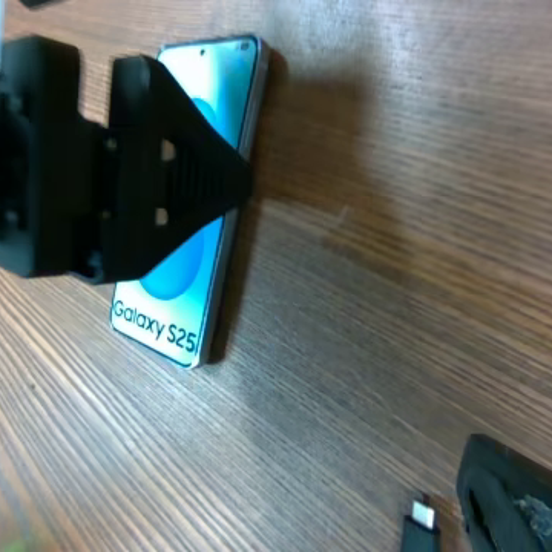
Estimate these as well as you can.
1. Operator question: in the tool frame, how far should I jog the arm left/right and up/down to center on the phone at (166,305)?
0.026 m left, 0.039 m down
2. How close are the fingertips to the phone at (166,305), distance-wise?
approx 0.142 m
